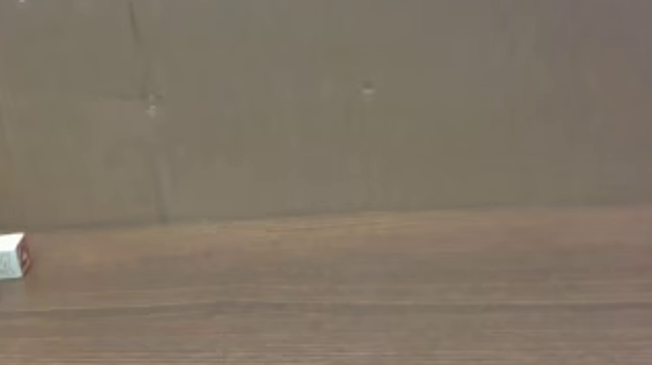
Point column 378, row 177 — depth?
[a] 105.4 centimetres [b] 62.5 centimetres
b
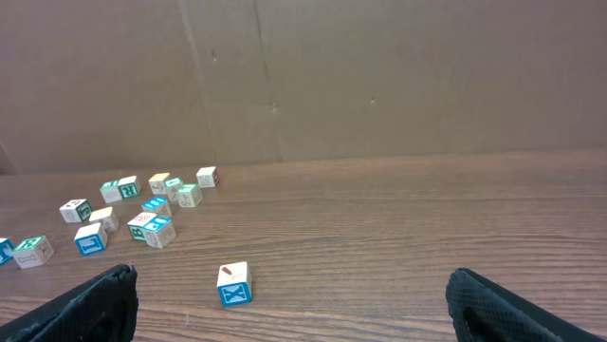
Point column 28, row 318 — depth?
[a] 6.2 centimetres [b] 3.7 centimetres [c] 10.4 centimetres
a
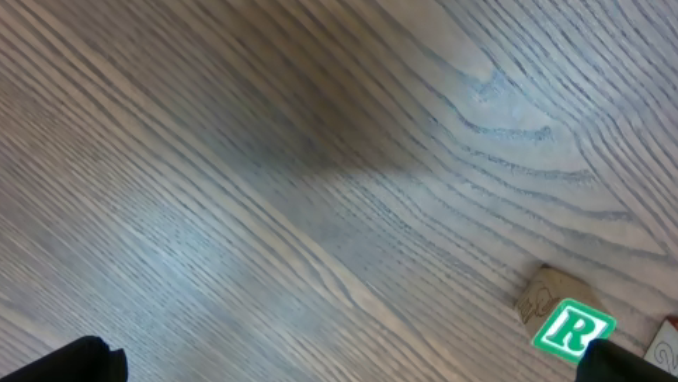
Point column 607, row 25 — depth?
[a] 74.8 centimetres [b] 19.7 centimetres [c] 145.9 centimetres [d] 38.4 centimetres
b
